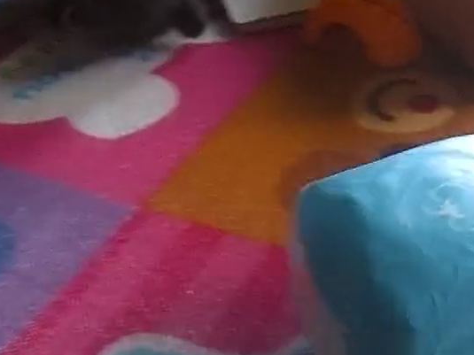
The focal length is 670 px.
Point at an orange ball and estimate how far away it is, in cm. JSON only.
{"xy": [366, 28], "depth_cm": 29.1}
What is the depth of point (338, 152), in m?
0.249
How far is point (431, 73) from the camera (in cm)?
28.9
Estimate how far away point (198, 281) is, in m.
0.203
